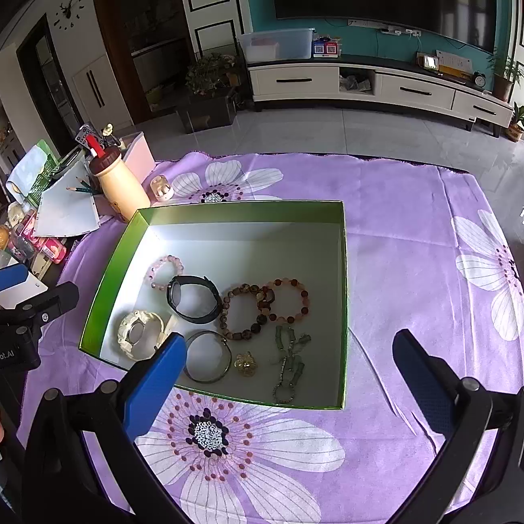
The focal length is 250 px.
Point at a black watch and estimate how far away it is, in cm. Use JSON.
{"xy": [193, 299], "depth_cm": 29.0}
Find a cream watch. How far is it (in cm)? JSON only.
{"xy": [140, 335], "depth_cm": 25.3}
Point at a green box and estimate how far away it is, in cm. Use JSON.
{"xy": [110, 266], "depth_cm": 24.5}
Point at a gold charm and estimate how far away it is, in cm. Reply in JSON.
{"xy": [247, 364], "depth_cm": 23.6}
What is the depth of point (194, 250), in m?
0.33
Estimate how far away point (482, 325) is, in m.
0.23
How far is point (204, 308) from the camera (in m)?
0.28
